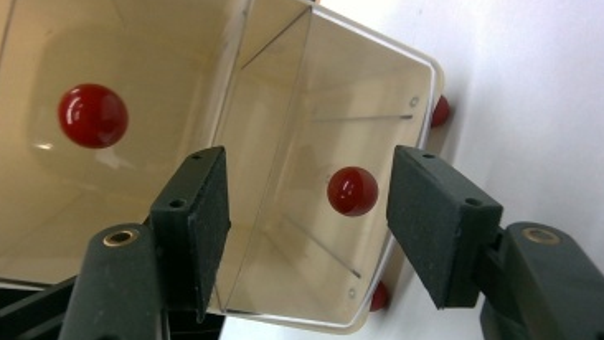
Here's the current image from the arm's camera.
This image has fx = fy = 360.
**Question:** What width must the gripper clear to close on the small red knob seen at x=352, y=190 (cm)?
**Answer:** I'd put it at 1.7 cm.

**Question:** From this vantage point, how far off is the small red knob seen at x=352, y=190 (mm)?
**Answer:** The camera is 121 mm from the small red knob seen at x=352, y=190.

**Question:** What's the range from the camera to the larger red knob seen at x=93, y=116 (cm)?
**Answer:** Its depth is about 9.2 cm.

